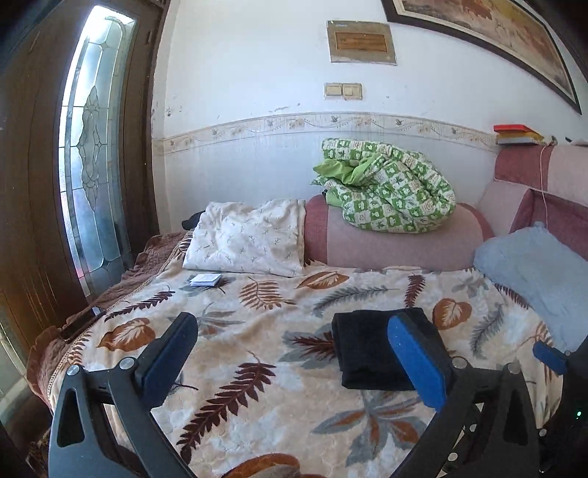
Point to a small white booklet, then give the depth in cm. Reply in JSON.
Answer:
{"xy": [206, 279], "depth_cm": 60.0}

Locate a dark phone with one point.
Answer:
(81, 324)

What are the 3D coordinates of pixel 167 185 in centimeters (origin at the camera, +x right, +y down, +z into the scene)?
(-73.2, -36.3, 114.2)

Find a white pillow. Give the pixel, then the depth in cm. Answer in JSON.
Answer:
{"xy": [250, 239], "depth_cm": 68.3}

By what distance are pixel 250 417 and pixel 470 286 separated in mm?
677

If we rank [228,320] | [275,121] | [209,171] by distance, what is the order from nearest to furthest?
[228,320] < [275,121] < [209,171]

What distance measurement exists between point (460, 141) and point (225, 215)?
43.92 inches

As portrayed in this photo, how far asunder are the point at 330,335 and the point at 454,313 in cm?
32.0

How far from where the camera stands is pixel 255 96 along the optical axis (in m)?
0.901

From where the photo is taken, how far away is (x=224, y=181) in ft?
3.499

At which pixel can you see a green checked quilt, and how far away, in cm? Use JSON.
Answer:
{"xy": [386, 191], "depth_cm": 65.7}

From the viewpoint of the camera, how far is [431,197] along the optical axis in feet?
1.875

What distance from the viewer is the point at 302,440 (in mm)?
206

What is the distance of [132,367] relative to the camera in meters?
0.062

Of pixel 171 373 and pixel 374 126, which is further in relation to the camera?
pixel 374 126

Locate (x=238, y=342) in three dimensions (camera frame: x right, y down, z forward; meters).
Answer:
(-0.100, 0.173, 0.384)

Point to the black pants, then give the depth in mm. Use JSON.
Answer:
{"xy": [368, 349], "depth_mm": 301}

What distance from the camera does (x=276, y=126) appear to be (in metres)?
0.931

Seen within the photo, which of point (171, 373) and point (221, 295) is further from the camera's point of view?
point (221, 295)

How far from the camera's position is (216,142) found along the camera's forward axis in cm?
100.6

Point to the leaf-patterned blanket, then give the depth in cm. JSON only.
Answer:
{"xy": [257, 331], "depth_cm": 42.2}

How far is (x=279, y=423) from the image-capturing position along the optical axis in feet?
0.762

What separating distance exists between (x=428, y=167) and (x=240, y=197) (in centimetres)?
84.2
